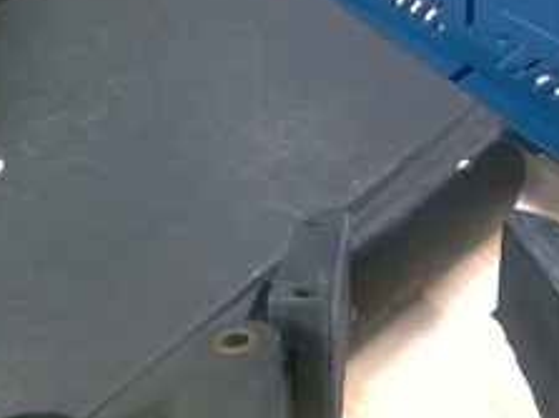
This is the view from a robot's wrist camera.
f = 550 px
point (269, 111) depth estimate = 11.9 centimeters
point (56, 43) distance from viewpoint = 16.5 centimeters
point (206, 411) depth value = 5.3 centimeters
